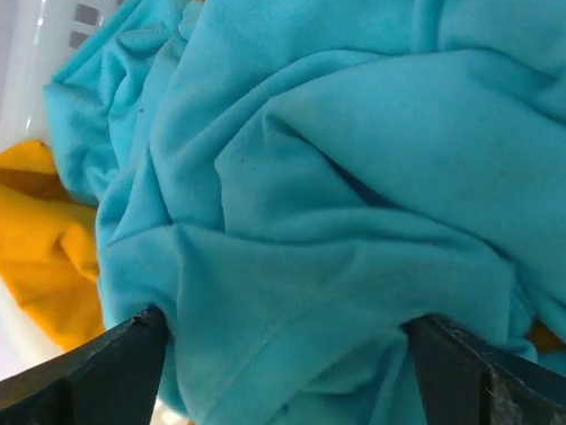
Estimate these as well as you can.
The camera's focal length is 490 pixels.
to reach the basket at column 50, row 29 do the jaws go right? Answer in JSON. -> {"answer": false}
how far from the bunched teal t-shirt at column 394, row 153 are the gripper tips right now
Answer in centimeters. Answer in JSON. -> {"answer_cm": 6.1}
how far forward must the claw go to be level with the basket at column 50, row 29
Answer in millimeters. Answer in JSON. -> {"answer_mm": 104}
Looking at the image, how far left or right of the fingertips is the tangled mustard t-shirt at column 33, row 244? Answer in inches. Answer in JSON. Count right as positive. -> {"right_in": -4.1}
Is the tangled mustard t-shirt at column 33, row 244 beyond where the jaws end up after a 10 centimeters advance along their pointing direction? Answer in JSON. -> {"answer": false}
